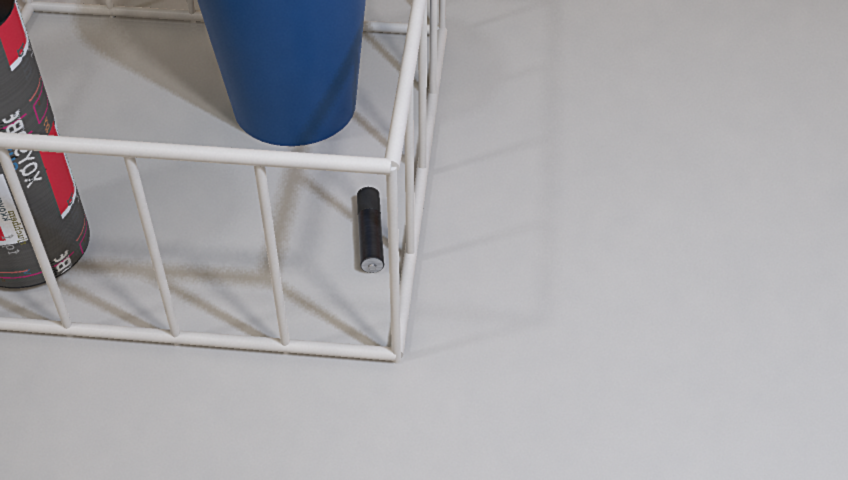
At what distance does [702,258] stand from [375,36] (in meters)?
0.220

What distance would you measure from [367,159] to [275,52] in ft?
0.454

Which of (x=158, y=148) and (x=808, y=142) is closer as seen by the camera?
(x=158, y=148)

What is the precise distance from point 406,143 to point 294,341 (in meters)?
0.093

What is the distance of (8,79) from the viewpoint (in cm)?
40.9

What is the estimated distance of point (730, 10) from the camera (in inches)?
24.40

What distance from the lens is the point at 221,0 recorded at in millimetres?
476

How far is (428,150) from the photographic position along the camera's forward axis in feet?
1.750

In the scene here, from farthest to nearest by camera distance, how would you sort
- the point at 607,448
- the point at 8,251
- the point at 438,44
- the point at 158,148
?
1. the point at 438,44
2. the point at 8,251
3. the point at 607,448
4. the point at 158,148

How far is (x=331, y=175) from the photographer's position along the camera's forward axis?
1.739ft

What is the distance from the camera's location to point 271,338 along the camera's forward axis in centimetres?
45.6

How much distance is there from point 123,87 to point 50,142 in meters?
0.200

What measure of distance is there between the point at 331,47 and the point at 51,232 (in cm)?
14.6

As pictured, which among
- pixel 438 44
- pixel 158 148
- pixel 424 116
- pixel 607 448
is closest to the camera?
pixel 158 148

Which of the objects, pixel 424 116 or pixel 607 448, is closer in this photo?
pixel 607 448

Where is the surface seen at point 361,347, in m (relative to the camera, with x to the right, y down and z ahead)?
(-0.025, 0.044, 0.453)

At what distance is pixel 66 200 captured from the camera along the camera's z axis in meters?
0.466

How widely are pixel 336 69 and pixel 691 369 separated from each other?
0.684ft

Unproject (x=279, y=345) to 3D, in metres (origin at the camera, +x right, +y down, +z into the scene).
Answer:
(-0.059, 0.043, 0.454)

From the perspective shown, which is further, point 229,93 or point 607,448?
point 229,93

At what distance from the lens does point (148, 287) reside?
19.00 inches

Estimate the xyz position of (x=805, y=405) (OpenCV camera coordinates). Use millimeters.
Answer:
(151, 66, 442)

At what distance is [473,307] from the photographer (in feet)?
1.560
